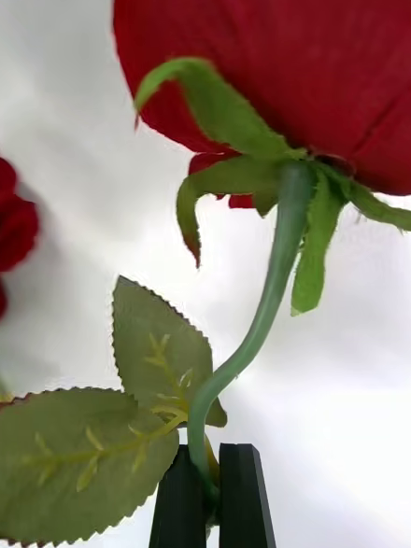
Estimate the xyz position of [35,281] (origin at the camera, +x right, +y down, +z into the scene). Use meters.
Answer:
(-0.093, 0.004, 0.200)

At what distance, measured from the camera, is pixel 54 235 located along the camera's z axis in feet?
0.65

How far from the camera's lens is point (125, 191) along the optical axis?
19.0cm

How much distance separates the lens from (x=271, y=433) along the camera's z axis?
190 mm

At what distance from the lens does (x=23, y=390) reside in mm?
206

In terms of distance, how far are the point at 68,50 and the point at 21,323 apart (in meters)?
0.15

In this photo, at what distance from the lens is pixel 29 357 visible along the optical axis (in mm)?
204

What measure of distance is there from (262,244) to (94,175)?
0.09 m

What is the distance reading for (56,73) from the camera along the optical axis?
19.0cm

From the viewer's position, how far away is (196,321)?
191mm

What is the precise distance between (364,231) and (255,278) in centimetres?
5.7

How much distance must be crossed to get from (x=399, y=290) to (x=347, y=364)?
4.4cm

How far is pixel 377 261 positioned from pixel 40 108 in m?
0.19

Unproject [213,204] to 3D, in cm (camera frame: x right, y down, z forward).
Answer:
(0.4, -3.5, 18.5)

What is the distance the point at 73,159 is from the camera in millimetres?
192

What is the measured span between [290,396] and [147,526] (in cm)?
11.0

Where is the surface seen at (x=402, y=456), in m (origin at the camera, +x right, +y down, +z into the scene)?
(0.098, 0.091, 0.183)

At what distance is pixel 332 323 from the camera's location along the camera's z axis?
18.2 cm
